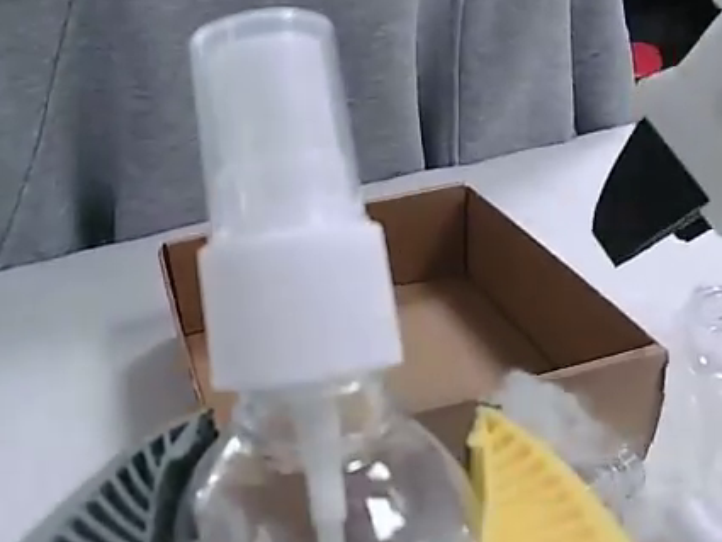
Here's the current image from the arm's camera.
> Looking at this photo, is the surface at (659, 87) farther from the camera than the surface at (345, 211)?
Yep.
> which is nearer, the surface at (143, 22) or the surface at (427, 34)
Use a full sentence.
Comparing the surface at (143, 22) and the surface at (427, 34), the smaller distance from the camera belongs to the surface at (143, 22).
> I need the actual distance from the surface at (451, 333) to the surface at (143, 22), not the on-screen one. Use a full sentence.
In the real scene, the surface at (451, 333) and the surface at (143, 22) are separated by 0.226 meters, point to point.
